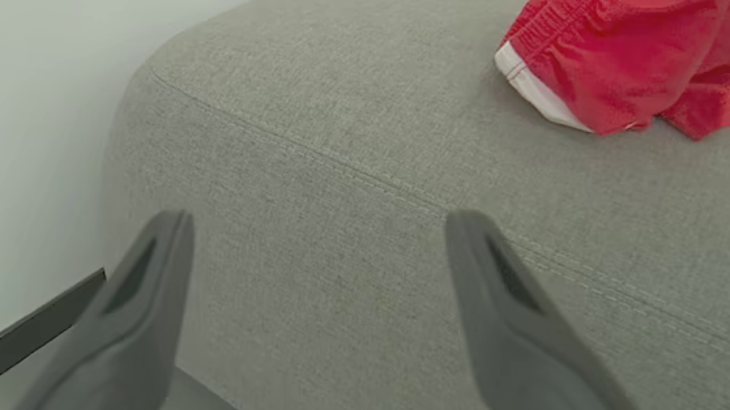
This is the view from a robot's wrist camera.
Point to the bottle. I don't see the bottle anywhere in the frame.
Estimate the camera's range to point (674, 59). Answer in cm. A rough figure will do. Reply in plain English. It's 30 cm away.
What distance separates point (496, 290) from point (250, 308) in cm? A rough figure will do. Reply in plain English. They're about 31 cm apart.
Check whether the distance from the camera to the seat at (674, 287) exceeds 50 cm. no
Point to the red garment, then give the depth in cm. (674, 1), 29 cm
